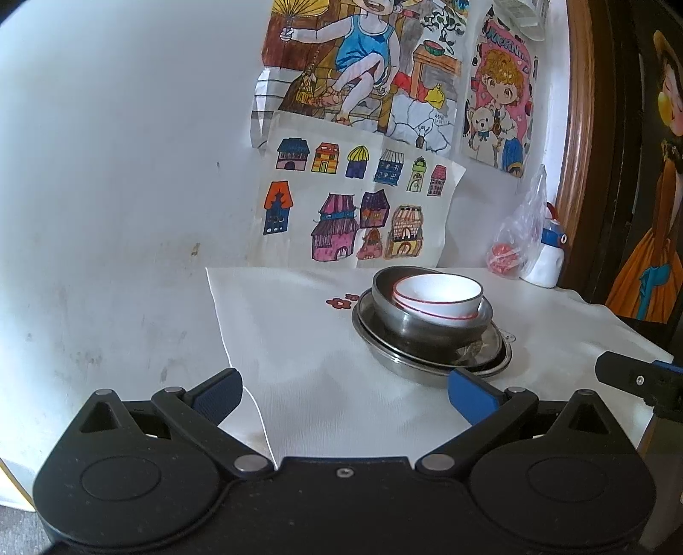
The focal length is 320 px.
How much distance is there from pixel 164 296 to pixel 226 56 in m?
0.353

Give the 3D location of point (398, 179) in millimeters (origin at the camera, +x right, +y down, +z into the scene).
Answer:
(93, -200, 520)

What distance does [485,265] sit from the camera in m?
0.723

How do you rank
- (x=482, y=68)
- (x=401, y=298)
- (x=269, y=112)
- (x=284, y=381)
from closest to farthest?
(x=284, y=381) → (x=401, y=298) → (x=269, y=112) → (x=482, y=68)

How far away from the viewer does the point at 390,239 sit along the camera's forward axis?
557 mm

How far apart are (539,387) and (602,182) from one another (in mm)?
745

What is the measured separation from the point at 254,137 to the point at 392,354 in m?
0.338

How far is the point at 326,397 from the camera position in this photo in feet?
0.764

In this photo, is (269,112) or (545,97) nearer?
(269,112)

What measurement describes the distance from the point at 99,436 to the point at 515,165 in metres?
0.826

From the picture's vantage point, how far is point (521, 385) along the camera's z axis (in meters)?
0.283

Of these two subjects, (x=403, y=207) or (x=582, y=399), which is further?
(x=403, y=207)

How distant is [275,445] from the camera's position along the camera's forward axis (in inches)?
7.14

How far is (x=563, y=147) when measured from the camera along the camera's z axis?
2.038ft

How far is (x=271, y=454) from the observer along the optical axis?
17.5cm

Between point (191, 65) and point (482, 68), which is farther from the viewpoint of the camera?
point (482, 68)

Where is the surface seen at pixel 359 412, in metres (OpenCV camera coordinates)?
(0.011, 0.086, 0.224)

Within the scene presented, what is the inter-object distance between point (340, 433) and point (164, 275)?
0.349 meters

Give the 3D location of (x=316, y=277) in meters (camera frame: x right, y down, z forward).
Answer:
(-0.042, -0.027, 0.472)

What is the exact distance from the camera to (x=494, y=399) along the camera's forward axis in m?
0.098

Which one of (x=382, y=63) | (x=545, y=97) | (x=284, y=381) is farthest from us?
(x=545, y=97)

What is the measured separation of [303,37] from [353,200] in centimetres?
27.2

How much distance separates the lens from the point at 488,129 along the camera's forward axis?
567 millimetres
